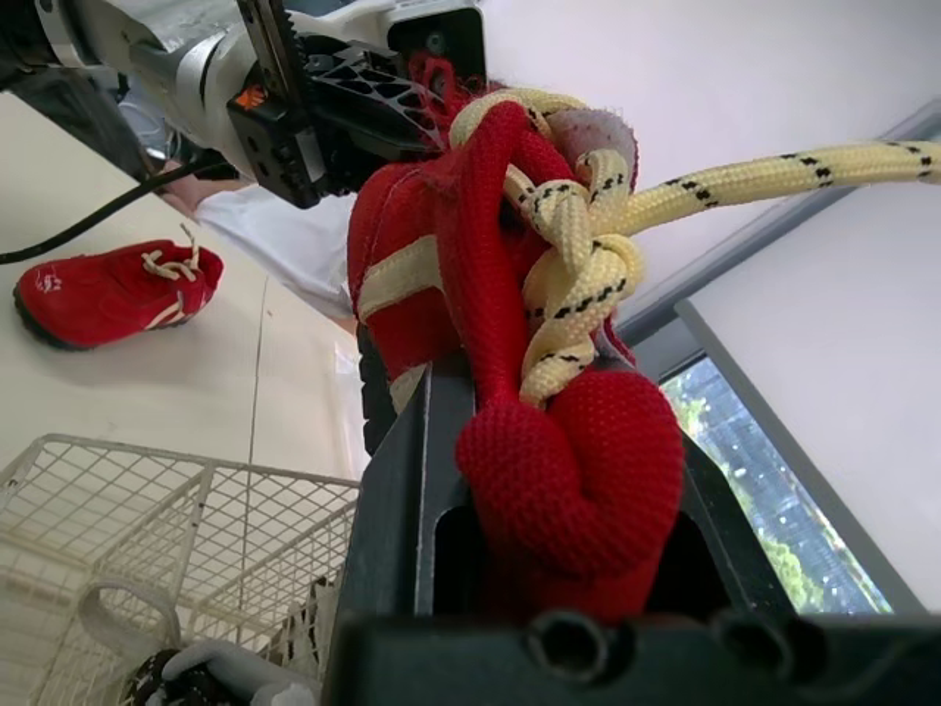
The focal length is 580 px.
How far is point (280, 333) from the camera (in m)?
0.618
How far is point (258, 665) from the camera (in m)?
0.181
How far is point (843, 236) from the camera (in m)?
0.883
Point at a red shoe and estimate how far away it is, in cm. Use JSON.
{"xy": [83, 302], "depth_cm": 38.7}
